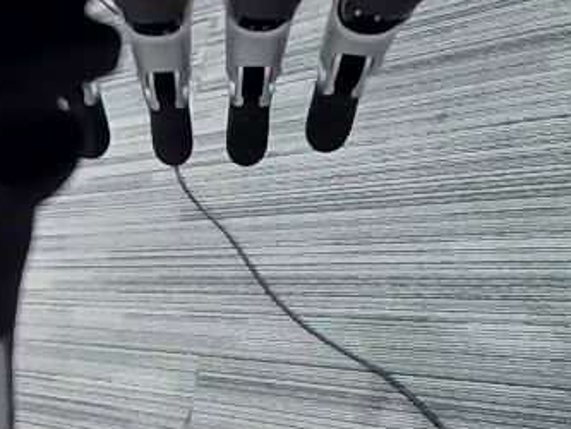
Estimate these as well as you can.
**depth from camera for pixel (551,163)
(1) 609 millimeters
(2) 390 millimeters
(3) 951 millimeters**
(1)

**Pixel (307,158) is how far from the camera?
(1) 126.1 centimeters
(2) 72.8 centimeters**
(2)

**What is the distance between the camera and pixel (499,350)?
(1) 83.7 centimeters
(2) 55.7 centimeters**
(2)

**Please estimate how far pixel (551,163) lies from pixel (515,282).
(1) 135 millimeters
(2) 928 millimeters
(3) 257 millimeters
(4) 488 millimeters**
(1)

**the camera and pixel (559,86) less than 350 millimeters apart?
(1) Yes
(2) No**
(2)

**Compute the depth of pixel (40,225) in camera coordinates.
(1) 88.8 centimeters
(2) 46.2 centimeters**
(1)

